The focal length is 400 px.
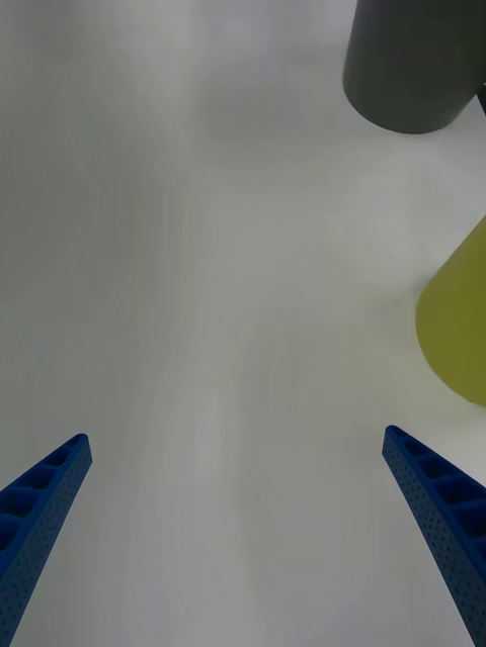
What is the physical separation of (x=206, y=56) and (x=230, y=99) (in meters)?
0.080

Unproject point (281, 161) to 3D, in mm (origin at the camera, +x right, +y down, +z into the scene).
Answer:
(50, -192, 459)

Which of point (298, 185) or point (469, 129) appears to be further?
point (469, 129)

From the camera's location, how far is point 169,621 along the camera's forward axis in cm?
30.2

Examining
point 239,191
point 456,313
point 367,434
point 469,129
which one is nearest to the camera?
point 456,313

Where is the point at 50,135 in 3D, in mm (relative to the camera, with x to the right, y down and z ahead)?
(-211, -214, 441)

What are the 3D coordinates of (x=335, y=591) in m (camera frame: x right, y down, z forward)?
(0.078, 0.213, 0.316)

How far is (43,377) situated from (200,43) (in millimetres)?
465

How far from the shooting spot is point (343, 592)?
12.43 inches

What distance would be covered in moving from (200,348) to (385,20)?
1.210ft

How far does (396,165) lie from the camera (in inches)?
18.25

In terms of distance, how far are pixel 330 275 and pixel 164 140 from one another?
0.809ft

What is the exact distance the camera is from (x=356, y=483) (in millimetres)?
344

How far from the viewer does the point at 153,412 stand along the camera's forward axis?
35.2cm

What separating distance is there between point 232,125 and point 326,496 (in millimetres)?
417

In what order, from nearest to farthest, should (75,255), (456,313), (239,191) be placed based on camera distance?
(456,313), (75,255), (239,191)

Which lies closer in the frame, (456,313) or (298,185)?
(456,313)

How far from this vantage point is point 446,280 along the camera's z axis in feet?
1.129

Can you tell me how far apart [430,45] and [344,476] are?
16.25 inches

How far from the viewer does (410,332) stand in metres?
0.393

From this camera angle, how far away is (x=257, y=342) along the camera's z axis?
38.2 cm

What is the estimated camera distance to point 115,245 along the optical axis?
0.404 m
